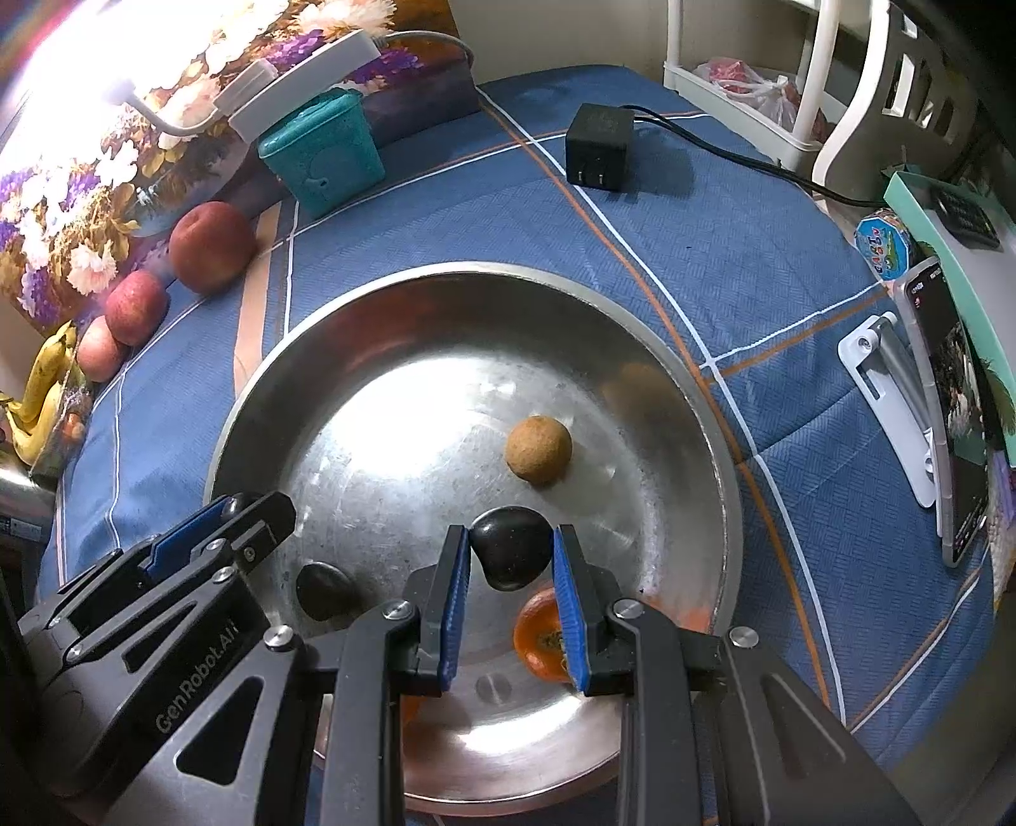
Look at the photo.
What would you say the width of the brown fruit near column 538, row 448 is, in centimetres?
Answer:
2.6 cm
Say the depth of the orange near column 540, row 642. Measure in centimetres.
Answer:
11.4 cm
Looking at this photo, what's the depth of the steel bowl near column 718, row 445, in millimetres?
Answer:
121 mm
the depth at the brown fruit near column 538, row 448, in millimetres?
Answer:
141 mm
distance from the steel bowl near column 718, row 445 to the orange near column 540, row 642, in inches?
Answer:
3.5 in
